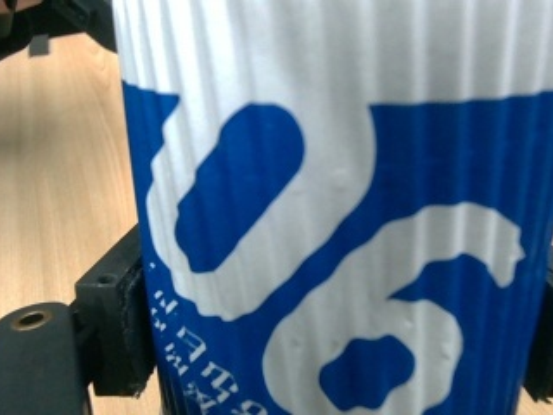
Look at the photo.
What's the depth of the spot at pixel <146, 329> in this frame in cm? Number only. 7.4
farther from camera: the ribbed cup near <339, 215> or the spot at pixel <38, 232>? spot at pixel <38, 232>
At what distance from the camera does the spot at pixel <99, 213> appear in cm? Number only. 27.1
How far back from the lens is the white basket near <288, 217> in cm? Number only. not visible
